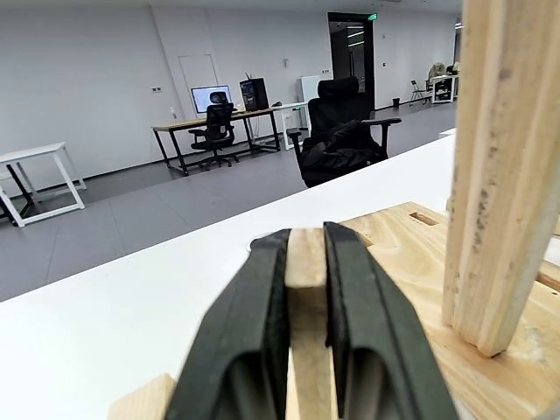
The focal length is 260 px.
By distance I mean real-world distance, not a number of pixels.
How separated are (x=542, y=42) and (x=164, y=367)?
0.27 m

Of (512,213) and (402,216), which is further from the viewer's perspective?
(402,216)

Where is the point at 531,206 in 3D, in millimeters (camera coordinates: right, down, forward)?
(101, -8, 110)

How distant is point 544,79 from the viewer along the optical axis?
0.287 feet

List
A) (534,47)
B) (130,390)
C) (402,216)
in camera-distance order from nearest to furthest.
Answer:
(534,47) → (130,390) → (402,216)

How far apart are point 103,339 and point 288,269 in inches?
9.69

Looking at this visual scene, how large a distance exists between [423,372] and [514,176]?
104mm

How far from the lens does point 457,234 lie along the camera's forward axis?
0.14 metres

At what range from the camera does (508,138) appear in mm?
104

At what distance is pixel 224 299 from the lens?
62mm

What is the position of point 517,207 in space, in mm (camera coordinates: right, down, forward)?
(98, -7, 114)

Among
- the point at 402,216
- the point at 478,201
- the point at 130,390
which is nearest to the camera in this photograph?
the point at 478,201

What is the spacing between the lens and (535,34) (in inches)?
3.30

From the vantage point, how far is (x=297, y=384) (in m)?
0.09

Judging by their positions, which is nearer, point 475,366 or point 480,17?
point 480,17

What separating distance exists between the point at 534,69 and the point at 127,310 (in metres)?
0.34

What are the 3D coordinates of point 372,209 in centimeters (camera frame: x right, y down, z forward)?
(12.8, -2.4, 41.1)

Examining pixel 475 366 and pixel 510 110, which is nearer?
pixel 510 110

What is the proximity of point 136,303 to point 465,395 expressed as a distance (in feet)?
0.93

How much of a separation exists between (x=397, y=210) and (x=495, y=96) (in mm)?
235

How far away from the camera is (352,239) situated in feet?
0.26

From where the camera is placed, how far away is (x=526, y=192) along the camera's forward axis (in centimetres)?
10.9

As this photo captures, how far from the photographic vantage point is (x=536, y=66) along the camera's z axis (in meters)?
0.09
